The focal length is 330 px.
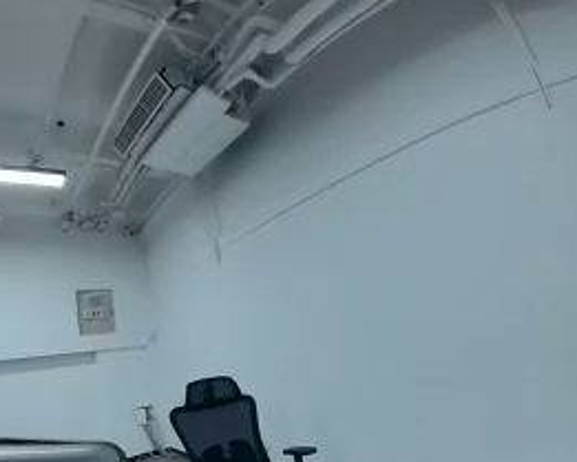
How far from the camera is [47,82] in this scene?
247.9cm

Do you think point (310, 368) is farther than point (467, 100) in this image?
Yes

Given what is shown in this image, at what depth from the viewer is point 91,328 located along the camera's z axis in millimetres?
3662

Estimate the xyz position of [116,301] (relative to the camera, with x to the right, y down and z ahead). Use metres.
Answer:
(-2.238, 0.800, 3.993)

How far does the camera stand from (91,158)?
110.85 inches

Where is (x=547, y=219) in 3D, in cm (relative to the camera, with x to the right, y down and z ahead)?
(112.3, -12.5, 132.2)

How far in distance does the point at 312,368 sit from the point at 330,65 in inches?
83.67

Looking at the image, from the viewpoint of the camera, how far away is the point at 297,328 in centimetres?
225.3

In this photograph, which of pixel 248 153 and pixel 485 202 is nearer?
pixel 485 202

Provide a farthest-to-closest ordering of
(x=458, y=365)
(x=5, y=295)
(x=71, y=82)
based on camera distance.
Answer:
1. (x=5, y=295)
2. (x=71, y=82)
3. (x=458, y=365)

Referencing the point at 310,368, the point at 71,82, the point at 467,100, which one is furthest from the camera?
the point at 71,82

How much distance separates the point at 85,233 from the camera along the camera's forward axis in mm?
4089

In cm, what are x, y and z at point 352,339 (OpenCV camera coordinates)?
(39.3, 63.1, 191.4)

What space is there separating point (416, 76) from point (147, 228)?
3.690m

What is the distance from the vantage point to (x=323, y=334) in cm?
207.6

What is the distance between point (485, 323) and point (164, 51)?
111.67 inches

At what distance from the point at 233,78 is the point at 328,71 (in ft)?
2.233

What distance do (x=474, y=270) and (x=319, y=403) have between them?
1.277 metres

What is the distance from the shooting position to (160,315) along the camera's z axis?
3.875 m

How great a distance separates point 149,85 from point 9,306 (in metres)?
2.952

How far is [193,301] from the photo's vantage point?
3.325 m

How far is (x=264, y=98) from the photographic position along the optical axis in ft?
9.679

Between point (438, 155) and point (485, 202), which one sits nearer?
point (485, 202)
